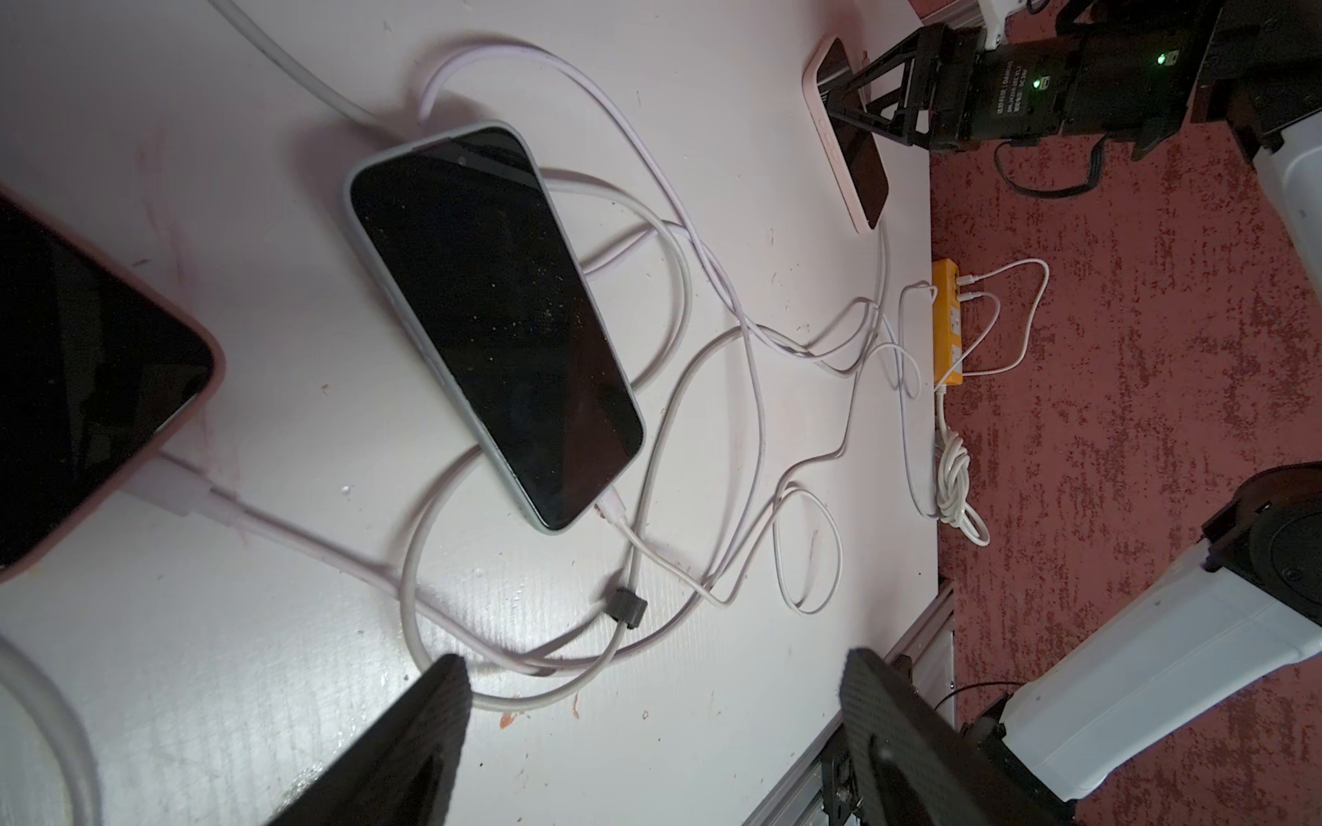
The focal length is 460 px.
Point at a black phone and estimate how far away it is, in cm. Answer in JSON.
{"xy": [452, 213], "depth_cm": 16.9}
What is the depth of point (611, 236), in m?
0.24
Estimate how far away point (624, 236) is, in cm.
25.0
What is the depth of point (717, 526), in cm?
30.3
